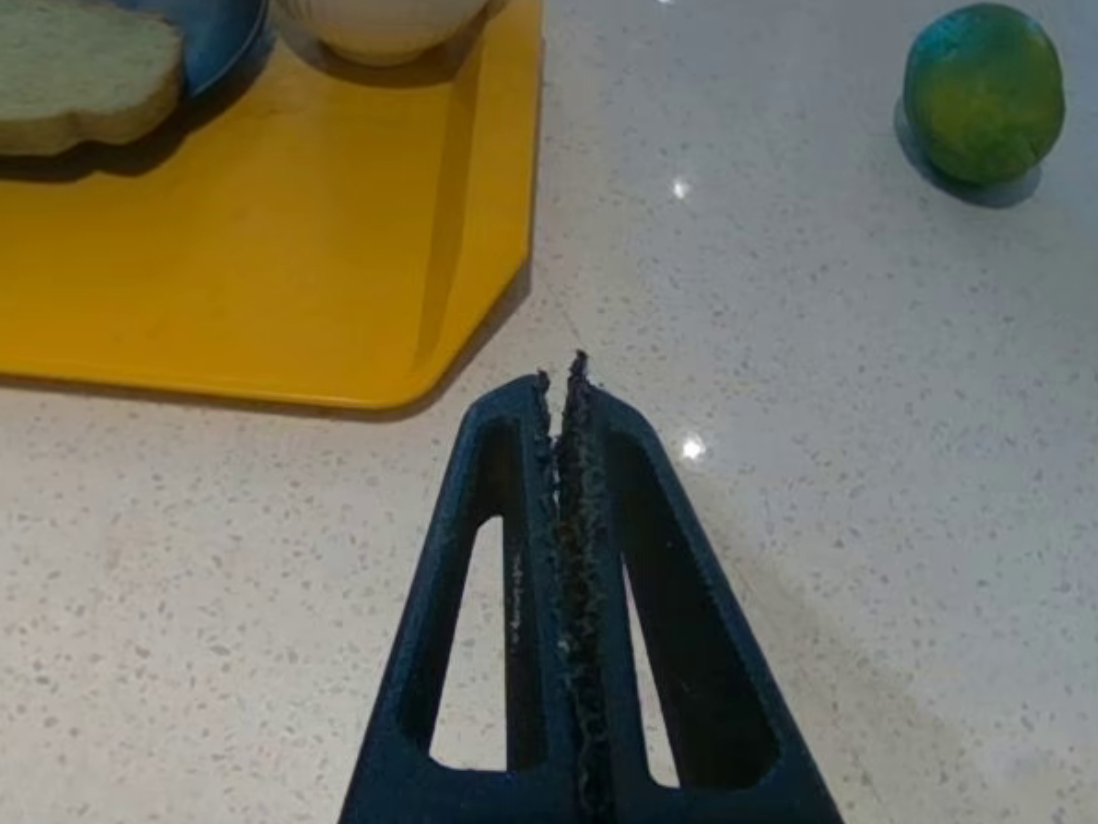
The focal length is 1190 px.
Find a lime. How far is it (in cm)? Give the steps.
Position in the image: (984, 67)
Edges: (983, 4), (983, 183)
Size in pixels = 183 − 4 = 179 px
Physical size ≈ 7.5 cm
Depth = focal length × physical size / size in pixels = 1190 × 7.5 / 179 = 49.9 cm
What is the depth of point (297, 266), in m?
0.47
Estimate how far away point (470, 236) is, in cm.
45.3
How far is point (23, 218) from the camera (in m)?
0.48
